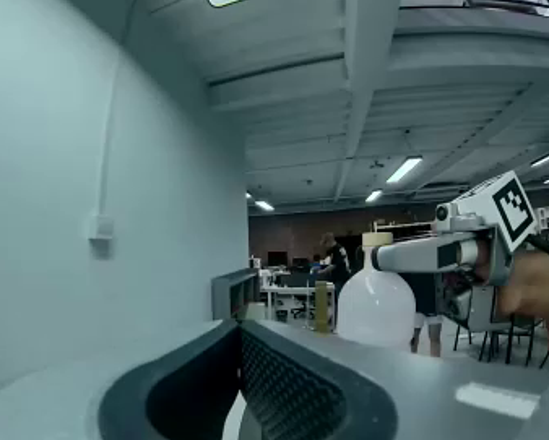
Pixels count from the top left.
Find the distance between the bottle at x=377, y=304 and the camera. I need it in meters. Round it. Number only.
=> 0.22
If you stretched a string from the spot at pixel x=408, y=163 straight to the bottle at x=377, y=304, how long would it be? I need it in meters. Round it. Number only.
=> 3.49
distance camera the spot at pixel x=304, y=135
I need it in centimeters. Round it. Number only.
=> 306
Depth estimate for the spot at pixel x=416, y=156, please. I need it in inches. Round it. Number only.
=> 116
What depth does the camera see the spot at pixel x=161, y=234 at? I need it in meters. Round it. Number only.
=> 1.19
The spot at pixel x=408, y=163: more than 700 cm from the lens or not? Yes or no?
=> no
